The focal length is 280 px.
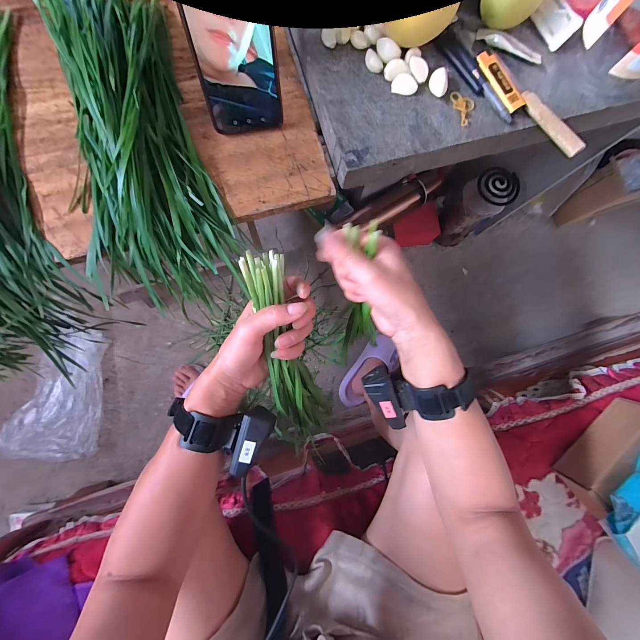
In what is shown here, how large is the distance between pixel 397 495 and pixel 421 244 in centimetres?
72.3

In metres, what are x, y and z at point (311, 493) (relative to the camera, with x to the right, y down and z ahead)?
(-0.015, 0.296, 0.486)

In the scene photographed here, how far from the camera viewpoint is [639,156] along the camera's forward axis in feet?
2.531

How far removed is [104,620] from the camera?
0.719 ft

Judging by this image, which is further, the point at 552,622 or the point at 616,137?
the point at 616,137

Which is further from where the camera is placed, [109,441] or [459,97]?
[109,441]

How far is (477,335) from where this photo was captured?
82.7 centimetres

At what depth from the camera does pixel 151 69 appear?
1.036 ft

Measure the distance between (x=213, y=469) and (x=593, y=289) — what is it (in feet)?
4.107

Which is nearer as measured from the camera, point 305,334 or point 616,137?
point 305,334

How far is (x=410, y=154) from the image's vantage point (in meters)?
0.318

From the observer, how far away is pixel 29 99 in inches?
12.57

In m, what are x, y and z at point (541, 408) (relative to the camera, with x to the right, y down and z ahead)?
(0.406, 0.163, 0.521)

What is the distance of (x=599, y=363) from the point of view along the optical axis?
0.609m

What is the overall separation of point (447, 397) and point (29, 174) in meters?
0.497

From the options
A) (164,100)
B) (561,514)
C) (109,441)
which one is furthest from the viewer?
(109,441)

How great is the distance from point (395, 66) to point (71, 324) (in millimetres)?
489

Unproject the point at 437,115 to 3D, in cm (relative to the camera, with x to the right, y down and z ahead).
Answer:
(13.4, -23.4, 32.5)

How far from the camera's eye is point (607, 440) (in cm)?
46.8

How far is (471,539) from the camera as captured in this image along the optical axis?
268 mm

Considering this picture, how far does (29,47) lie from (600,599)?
1184 millimetres

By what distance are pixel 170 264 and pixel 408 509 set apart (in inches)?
17.08

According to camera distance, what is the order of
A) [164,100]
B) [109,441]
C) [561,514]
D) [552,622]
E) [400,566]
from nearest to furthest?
[552,622]
[164,100]
[400,566]
[561,514]
[109,441]
